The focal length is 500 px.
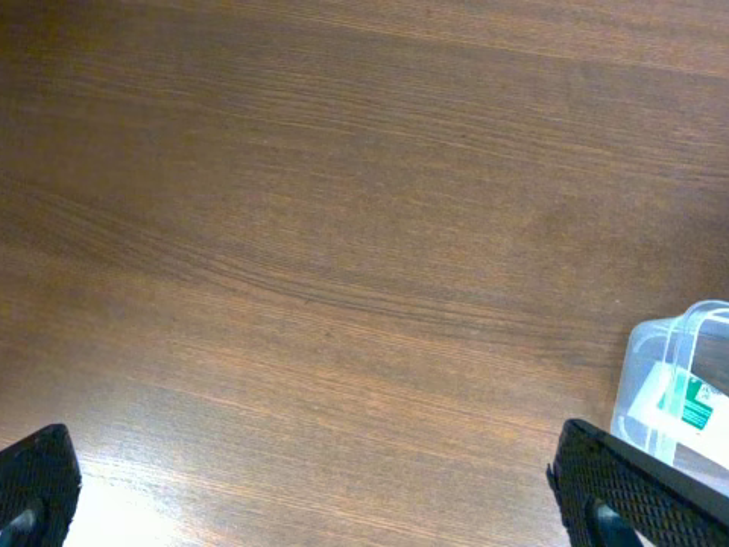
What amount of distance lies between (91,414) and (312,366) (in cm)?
21.9

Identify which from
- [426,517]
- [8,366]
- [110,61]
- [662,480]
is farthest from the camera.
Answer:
[110,61]

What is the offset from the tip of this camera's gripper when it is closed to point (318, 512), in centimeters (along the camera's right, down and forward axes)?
(-3.2, 17.8, 33.7)

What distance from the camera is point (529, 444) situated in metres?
0.433

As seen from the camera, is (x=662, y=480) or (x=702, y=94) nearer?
(x=662, y=480)

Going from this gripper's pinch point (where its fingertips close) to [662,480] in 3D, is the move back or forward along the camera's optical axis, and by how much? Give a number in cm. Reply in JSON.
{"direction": "back", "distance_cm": 2.2}

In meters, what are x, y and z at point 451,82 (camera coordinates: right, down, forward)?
(0.081, -0.181, 0.476)

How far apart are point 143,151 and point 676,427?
529 millimetres

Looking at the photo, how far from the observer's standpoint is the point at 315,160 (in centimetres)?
47.2

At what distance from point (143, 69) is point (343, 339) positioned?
0.347 m

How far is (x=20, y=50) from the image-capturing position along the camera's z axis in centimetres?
50.2

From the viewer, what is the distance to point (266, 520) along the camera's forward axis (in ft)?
1.419

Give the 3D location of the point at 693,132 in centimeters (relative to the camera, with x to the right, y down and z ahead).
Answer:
(29.0, -12.5, 46.1)

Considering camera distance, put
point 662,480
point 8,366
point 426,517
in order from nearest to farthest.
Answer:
point 662,480, point 426,517, point 8,366

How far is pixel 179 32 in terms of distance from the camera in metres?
0.496

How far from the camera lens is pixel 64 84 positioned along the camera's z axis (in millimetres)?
495

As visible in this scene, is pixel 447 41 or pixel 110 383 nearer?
pixel 110 383

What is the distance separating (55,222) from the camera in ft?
1.559

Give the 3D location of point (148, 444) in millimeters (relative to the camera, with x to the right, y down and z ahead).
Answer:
(-203, 160, 444)

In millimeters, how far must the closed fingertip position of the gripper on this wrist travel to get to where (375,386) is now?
356

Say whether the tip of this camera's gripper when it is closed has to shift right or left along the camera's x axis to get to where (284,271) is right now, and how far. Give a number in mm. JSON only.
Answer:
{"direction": "left", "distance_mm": 66}

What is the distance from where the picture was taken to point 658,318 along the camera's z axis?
17.46 inches

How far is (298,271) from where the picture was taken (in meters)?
0.459

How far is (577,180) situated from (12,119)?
573 millimetres

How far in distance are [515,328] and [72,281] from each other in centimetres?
42.6

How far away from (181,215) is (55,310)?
0.159m

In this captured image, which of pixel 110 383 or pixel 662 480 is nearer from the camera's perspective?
pixel 662 480
